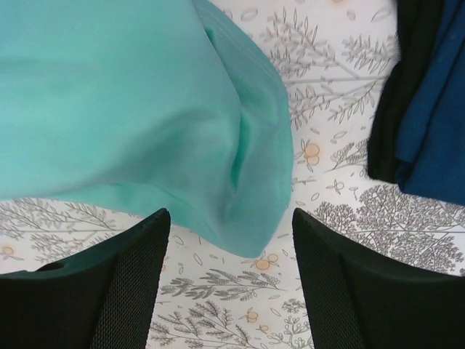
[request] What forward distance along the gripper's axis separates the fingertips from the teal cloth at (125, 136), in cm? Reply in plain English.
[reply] That'd be 5 centimetres.
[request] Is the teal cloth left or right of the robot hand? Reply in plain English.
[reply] left
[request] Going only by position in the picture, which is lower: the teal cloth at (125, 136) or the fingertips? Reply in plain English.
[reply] In the picture, the fingertips appear lower than the teal cloth at (125, 136).
